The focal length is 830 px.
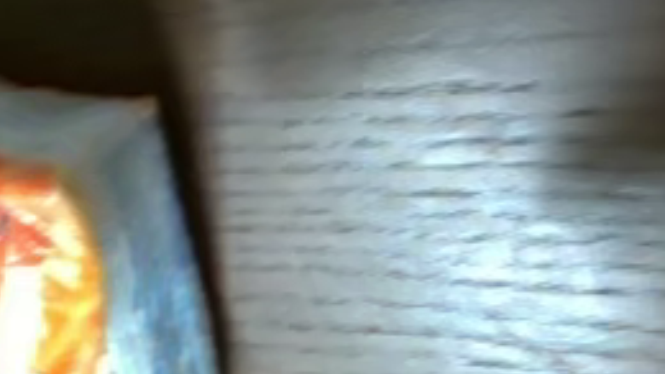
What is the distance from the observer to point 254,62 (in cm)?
11.7

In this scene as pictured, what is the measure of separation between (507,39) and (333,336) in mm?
58

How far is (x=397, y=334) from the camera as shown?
0.13m

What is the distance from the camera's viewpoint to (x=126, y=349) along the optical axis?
0.389 ft

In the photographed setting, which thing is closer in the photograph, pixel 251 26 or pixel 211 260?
pixel 251 26

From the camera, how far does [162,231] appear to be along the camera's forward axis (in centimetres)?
12.3

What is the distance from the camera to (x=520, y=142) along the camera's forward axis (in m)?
0.11

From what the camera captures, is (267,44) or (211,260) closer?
(267,44)

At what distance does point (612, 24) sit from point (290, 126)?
4.3 cm

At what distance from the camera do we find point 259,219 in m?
0.13

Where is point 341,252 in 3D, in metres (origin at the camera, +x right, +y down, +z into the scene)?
(0.001, 0.010, 0.130)

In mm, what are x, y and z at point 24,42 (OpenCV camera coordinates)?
(-49, -23, 127)

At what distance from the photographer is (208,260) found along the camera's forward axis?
5.47 inches

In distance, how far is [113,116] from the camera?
114mm

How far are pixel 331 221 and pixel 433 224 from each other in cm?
1.5

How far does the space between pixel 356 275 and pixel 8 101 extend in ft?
0.19

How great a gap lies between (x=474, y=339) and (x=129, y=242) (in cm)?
5.4

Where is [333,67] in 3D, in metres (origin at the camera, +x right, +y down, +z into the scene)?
(0.000, -0.016, 0.114)

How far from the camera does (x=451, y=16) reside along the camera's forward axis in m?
0.11

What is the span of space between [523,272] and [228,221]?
0.04m
